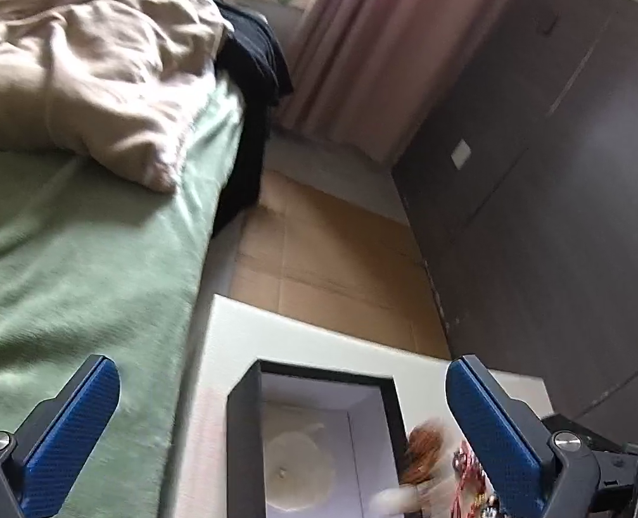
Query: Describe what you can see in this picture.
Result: Between two blue-padded gripper fingers is a white tabletop with an open black-edged box and some small colourful items, beside a bed with green bedding and a beige blanket, with flattened cardboard on the floor, a pinkish curtain and a dark panelled surface beyond.
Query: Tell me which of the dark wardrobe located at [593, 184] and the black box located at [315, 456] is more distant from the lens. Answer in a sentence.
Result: Of the dark wardrobe located at [593, 184] and the black box located at [315, 456], the one with the larger depth is the dark wardrobe.
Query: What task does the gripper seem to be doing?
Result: It may be about to move small items into or out of the open box, but nothing is held yet, so the exact task isn't clear.
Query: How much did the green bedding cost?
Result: The photo can't tell me what the green bedding cost.
